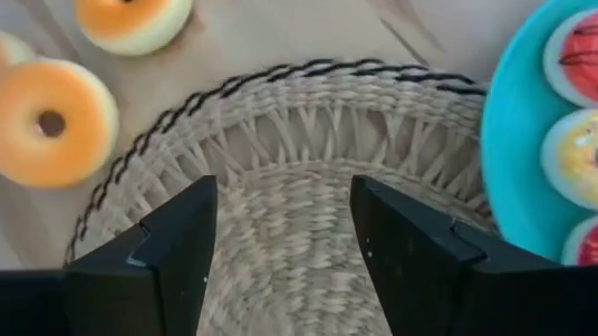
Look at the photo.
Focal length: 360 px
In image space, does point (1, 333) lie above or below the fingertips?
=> below
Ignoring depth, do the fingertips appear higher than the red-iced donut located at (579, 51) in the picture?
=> no
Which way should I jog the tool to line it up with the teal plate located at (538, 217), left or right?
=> right
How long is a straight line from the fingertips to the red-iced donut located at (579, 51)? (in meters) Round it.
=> 0.17
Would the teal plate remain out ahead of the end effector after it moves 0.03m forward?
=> yes
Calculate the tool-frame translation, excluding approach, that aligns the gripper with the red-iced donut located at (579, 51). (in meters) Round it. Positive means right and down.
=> 0.15, -0.03
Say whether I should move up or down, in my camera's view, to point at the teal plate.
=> down
